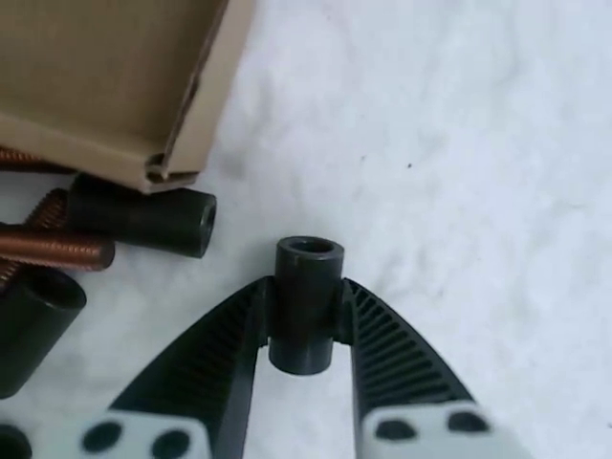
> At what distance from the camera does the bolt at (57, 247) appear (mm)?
107 millimetres
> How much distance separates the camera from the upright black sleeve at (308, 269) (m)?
0.111 metres
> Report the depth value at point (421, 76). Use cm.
12.4 centimetres
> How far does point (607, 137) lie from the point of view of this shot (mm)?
128 millimetres
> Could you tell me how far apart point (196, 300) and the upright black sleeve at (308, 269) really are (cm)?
4.2 centimetres
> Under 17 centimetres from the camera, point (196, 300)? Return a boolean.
true
